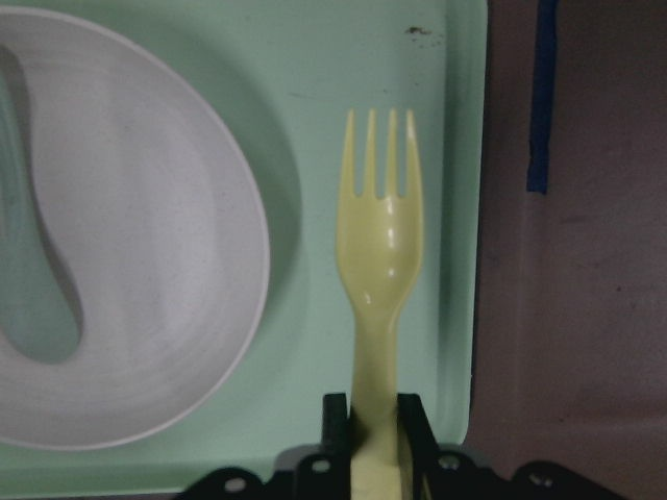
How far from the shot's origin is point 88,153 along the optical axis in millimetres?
221

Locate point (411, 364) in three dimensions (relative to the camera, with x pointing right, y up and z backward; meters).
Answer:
(0.041, -0.060, -0.258)

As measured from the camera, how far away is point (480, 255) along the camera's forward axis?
0.804ft

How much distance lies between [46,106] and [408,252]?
0.176 m

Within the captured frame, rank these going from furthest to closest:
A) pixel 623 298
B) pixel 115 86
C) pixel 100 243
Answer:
pixel 623 298 → pixel 100 243 → pixel 115 86

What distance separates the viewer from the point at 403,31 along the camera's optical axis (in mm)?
216

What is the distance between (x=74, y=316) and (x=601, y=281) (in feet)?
0.880

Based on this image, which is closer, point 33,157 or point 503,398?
point 33,157

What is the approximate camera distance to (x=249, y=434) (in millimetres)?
265

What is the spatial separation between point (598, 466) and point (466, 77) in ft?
0.768

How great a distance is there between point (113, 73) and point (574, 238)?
0.756 ft

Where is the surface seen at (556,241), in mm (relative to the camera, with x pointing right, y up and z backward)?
(112, 5, -245)

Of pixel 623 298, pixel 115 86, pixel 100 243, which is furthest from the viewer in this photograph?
pixel 623 298

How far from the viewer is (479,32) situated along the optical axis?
20.7 cm

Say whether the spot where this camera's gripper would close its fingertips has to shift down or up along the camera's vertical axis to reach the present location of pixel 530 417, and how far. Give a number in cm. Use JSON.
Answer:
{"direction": "down", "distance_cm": 3.5}

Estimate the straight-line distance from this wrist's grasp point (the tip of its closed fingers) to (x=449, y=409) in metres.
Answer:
0.120

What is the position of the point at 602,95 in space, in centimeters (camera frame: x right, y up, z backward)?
(12.6, 7.4, -22.7)

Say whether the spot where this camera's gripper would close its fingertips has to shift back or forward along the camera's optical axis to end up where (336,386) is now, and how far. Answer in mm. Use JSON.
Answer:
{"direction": "forward", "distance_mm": 99}

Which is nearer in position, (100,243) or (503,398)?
(100,243)

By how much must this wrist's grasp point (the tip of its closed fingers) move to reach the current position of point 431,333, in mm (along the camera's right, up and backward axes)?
(39, 15, -93)

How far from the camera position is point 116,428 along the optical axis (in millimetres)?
244

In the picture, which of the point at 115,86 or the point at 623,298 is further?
the point at 623,298

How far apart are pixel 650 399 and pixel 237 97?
0.275 m

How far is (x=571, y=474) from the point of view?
10.7 cm

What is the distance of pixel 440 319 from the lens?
0.252 metres

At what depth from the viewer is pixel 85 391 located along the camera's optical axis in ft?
0.827

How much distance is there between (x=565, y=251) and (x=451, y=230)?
6.1cm
